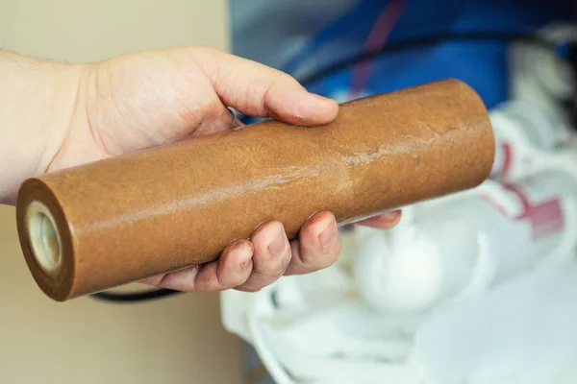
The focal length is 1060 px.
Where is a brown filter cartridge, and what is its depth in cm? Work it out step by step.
Pixel: (247, 187)
Endpoints: (20, 241), (489, 126)
Apparent size = √((489 - 20)² + (241 - 126)²) = 483 px
Real size ≈ 24.5 cm
Depth = focal length · real size / apparent size = 1060 · 24.5 / 483 = 53.8 cm
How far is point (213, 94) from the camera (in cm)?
63.7
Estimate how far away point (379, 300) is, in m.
0.669
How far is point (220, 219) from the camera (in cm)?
53.0
